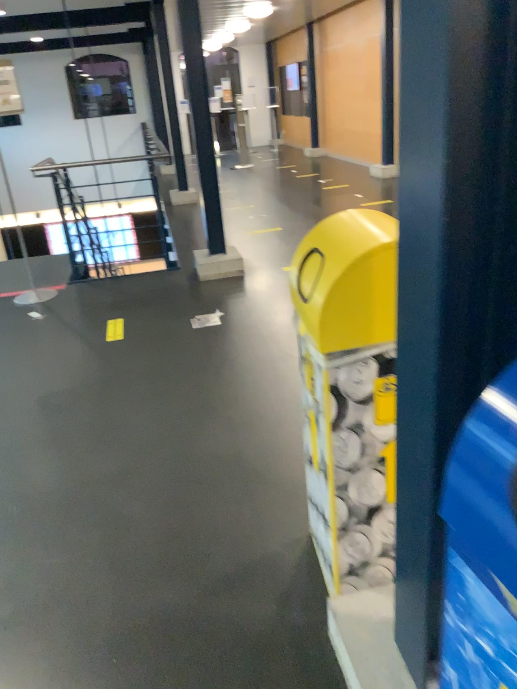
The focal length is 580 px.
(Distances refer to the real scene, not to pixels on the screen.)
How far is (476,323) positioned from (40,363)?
10.0ft

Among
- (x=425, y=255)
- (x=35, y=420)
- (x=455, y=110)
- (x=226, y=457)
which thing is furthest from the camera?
(x=35, y=420)

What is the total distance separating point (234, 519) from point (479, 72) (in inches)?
64.3

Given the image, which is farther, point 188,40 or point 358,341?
point 188,40

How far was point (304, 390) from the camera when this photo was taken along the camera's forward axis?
63.8 inches

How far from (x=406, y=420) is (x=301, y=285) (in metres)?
0.51

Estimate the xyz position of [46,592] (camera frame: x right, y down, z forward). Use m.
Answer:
(-0.66, 0.80, 1.80)

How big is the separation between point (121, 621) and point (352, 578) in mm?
682

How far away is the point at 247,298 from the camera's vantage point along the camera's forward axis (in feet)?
13.9

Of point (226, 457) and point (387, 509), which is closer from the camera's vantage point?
point (387, 509)

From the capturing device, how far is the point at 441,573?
1071mm

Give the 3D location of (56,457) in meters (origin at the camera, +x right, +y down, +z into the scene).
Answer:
(-0.88, 0.53, 2.51)

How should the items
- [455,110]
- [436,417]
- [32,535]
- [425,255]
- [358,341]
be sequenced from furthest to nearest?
[32,535]
[358,341]
[436,417]
[425,255]
[455,110]

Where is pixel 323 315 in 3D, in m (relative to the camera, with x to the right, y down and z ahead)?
(0.16, -0.05, 1.41)

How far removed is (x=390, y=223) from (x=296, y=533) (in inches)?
45.1

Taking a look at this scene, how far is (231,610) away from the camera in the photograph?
5.49 feet

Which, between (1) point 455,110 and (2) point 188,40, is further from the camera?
(2) point 188,40

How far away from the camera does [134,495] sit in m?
2.22

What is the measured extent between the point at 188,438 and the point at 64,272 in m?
2.84

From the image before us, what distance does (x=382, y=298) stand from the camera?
1.13 m

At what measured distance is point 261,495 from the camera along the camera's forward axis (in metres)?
2.15

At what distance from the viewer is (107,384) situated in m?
3.14

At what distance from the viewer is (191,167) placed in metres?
4.68
